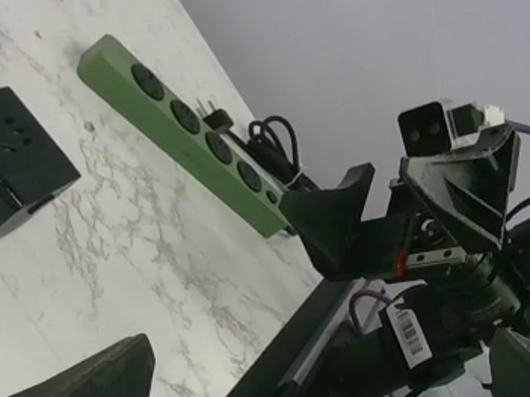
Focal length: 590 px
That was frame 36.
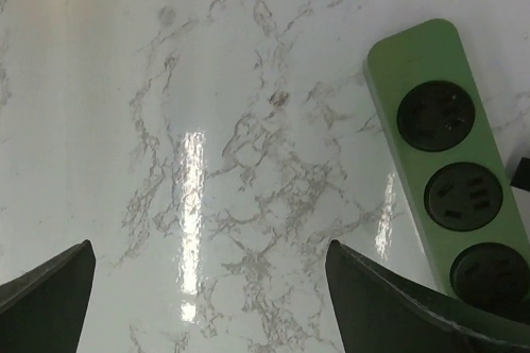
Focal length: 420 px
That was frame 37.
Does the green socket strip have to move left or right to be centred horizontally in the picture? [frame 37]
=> left
